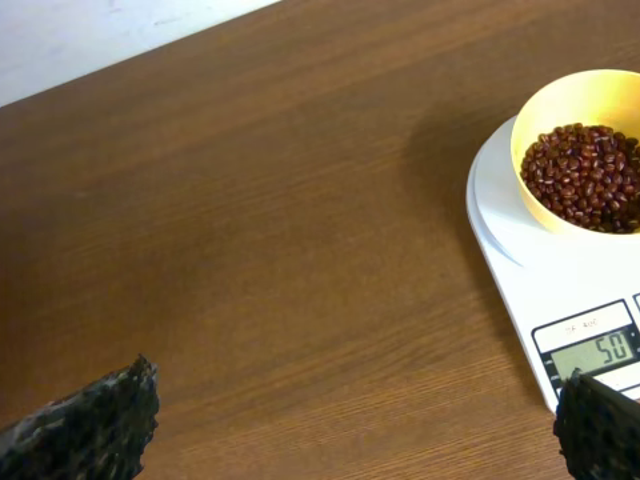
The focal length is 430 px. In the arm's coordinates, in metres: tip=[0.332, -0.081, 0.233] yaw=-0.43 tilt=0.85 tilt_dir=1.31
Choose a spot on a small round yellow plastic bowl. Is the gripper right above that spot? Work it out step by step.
Small round yellow plastic bowl: at (611, 98)
Where the gripper would land: (425, 406)
Error right in the image ≈ 0.141 m
Error up in the image ≈ 0.198 m
Image right, in the arm's axes = (cos(yaw), sin(yaw)) = (cos(-0.43), sin(-0.43)) = (0.909, -0.417)
Image up, in the arm's axes = (-sin(yaw), cos(yaw)) = (0.417, 0.909)
Move = error right · image right + error up · image up = 0.141 · (0.909, -0.417) + 0.198 · (0.417, 0.909) = (0.211, 0.121) m
Goal = tip + move = (0.332, -0.081) + (0.211, 0.121) = (0.543, 0.040) m
Distance to move = √(0.211² + 0.121²) = 0.243 m
Lined up (within 0.02 m)? 0.243 ≥ 0.02, so no
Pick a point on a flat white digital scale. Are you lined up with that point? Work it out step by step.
Flat white digital scale: at (604, 288)
Where the gripper would land: (425, 406)
Error right in the image ≈ 0.128 m
Error up in the image ≈ 0.075 m
Image right, in the arm's axes = (cos(yaw), sin(yaw)) = (cos(-0.43), sin(-0.43)) = (0.909, -0.417)
Image up, in the arm's axes = (-sin(yaw), cos(yaw)) = (0.417, 0.909)
Move = error right · image right + error up · image up = 0.128 · (0.909, -0.417) + 0.075 · (0.417, 0.909) = (0.148, 0.015) m
Goal = tip + move = (0.332, -0.081) + (0.148, 0.015) = (0.480, -0.066) m
Distance to move = √(0.148² + 0.015²) = 0.149 m
Lined up (within 0.02 m)? 0.149 ≥ 0.02, so no
